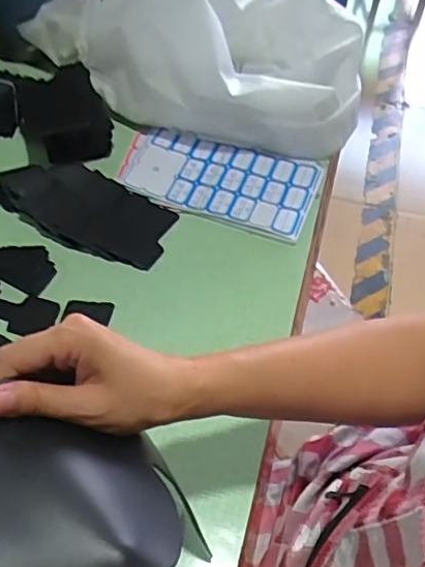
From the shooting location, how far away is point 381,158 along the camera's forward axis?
1.91 meters

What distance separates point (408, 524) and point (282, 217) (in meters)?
0.44

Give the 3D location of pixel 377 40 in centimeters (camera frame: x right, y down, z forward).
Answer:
(62.3, -89.3, 237.3)

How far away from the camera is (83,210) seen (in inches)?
24.37

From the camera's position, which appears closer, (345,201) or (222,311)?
(222,311)

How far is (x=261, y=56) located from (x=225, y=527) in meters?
0.59

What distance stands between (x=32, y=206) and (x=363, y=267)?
1.17m

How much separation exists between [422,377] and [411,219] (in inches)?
56.50

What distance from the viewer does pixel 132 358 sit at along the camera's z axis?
34.0 centimetres

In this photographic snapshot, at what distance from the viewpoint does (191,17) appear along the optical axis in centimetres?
65.1

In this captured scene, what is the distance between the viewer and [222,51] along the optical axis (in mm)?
653

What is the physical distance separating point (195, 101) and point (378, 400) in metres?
0.40

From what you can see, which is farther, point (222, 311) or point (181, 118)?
point (181, 118)

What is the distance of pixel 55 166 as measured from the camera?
2.188 feet

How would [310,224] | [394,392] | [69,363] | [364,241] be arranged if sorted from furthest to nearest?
[364,241]
[310,224]
[394,392]
[69,363]

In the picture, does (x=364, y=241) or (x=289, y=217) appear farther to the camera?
(x=364, y=241)

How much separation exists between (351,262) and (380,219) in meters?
0.16

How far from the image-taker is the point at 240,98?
64.7 cm

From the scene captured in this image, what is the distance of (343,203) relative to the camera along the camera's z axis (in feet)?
5.73

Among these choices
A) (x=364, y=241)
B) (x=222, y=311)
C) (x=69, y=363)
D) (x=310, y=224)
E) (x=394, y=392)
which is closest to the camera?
(x=69, y=363)

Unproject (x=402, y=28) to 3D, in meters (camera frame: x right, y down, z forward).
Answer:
(0.687, -0.900, 2.282)

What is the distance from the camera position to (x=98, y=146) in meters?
0.69

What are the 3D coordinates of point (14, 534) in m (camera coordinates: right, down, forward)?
(-0.096, 0.122, 0.268)
